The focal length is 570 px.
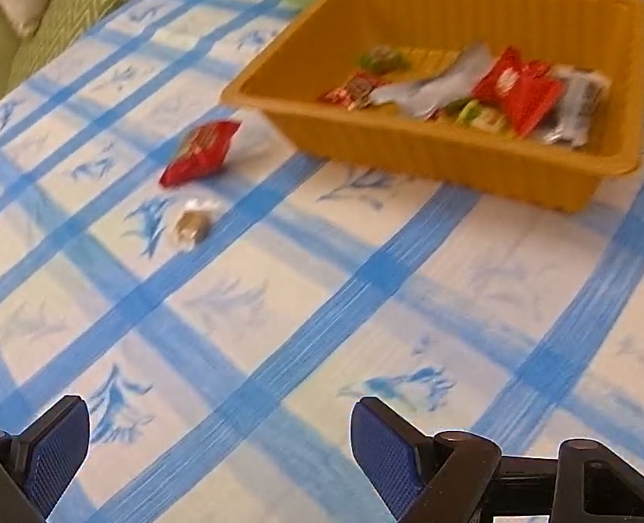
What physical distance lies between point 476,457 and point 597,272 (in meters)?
0.264

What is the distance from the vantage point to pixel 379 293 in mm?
342

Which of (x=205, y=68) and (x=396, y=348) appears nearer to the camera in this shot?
(x=396, y=348)

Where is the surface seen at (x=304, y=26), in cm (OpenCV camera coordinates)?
(-1.0, -18.7, 44.2)

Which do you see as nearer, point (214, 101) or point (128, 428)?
point (128, 428)

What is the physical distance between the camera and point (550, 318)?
30.4 centimetres

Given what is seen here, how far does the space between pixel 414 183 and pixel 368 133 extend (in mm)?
55

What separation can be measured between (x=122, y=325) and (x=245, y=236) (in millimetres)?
102

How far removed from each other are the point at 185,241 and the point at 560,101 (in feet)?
0.932

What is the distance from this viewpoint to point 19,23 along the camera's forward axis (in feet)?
3.727

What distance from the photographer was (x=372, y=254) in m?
0.363

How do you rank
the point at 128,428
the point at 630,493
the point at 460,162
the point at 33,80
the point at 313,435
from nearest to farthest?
the point at 630,493
the point at 313,435
the point at 128,428
the point at 460,162
the point at 33,80

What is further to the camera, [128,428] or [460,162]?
[460,162]

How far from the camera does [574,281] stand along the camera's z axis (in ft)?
1.035

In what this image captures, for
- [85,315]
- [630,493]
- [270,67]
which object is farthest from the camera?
[270,67]

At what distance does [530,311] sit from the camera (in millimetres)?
310

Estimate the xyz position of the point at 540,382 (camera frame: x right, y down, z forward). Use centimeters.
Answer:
(11.4, 6.1, 28.2)

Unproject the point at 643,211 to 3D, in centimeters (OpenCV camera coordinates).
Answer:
(20.7, -3.1, 33.1)

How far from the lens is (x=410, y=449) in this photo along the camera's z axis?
102 millimetres

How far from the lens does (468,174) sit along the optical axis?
0.357 meters

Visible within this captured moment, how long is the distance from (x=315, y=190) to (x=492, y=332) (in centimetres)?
16.7

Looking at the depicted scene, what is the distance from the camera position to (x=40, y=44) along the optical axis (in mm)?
1136

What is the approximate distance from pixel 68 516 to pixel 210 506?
8.6 cm
